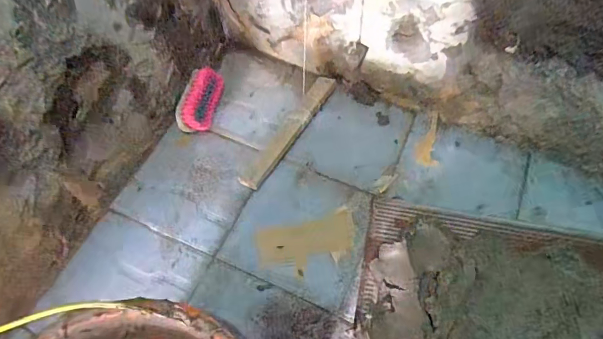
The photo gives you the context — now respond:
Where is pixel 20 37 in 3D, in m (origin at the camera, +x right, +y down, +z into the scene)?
(-0.319, -0.150, 0.466)

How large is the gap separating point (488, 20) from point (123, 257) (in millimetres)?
632

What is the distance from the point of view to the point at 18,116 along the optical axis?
49.6cm

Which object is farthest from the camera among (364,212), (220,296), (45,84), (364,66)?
(364,66)

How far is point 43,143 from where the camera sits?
53.5cm

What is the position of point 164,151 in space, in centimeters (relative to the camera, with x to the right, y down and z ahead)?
(-24.2, -3.1, 72.8)

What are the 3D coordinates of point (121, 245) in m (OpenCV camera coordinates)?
(-0.280, 0.118, 0.638)

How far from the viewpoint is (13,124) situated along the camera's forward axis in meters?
0.494

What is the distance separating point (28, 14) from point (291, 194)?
417 millimetres

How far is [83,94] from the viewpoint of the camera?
575 millimetres

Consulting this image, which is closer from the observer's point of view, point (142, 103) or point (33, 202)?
point (33, 202)

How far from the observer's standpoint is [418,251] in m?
0.589

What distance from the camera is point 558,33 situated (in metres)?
0.537

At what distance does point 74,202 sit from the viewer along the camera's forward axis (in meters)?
0.608

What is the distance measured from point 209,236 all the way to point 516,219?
19.03 inches

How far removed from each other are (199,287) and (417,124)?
45.9cm

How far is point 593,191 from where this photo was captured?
2.126ft

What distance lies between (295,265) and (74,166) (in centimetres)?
35.2

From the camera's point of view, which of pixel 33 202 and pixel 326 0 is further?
pixel 326 0

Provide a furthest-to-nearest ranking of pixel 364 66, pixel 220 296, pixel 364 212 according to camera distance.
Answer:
pixel 364 66, pixel 364 212, pixel 220 296

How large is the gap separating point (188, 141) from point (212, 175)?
90 millimetres

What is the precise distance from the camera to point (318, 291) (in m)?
0.597

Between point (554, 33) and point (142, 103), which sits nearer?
point (554, 33)
